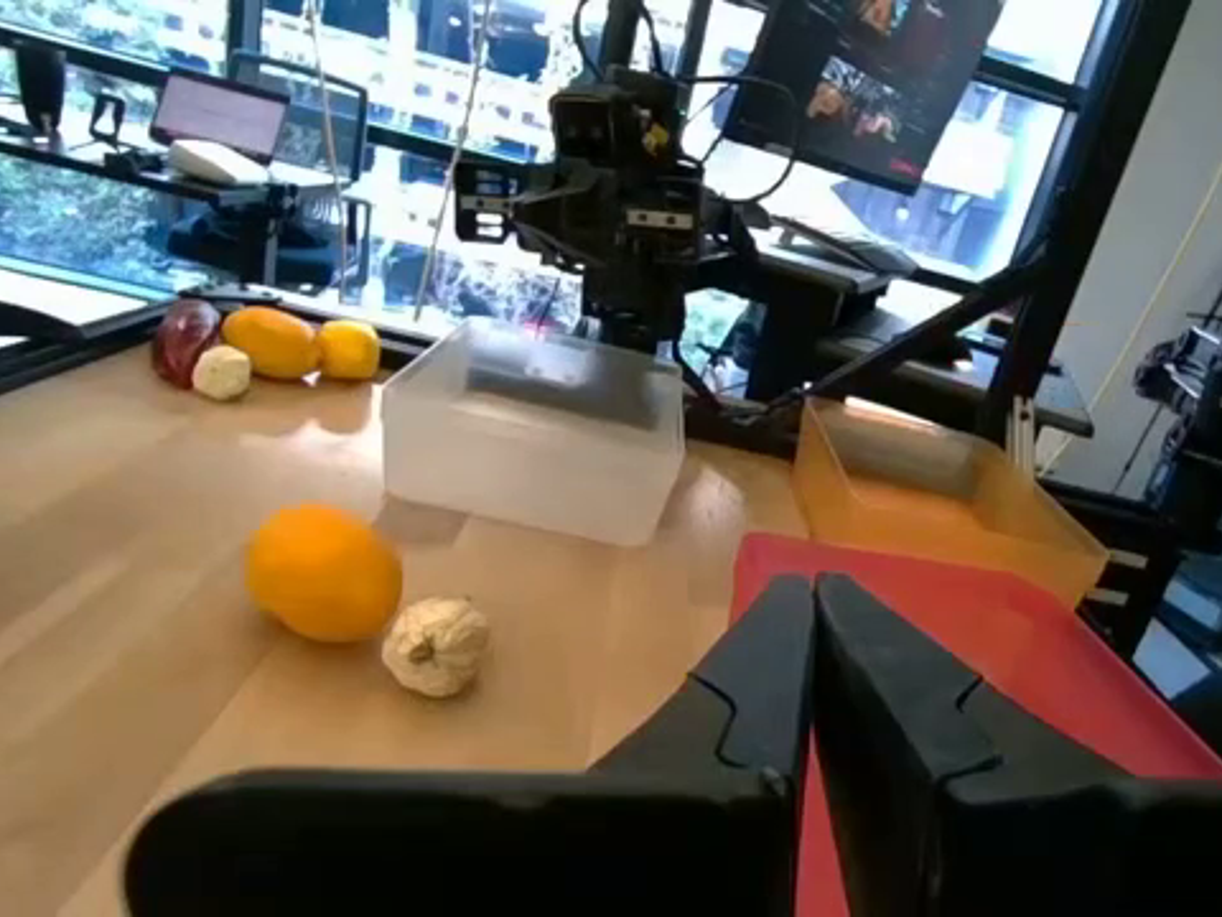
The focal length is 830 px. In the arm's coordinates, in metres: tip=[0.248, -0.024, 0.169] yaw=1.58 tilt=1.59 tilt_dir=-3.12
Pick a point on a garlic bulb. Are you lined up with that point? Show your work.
Garlic bulb: at (436, 645)
Where the gripper would land if lowered vertically: below the picture
Error right in the picture ≈ -0.096 m
Error up in the picture ≈ 0.196 m
Picture right, in the arm's axes = (cos(yaw), sin(yaw)) = (cos(1.58), sin(1.58)) = (-0.009, 1.000)
Picture up, in the arm's axes = (-sin(yaw), cos(yaw)) = (-1.000, -0.009)
Move = error right × picture right + error up × picture up = -0.096 × (-0.009, 1.000) + 0.196 × (-1.000, -0.009) = (-0.195, -0.098) m
Target = tip + move = (0.248, -0.024) + (-0.195, -0.098) = (0.053, -0.122) m
Length of the move = √((-0.195)² + (-0.098)²) = 0.218 m
Lined up (within 0.02 m)? 0.218 ≥ 0.02, so no
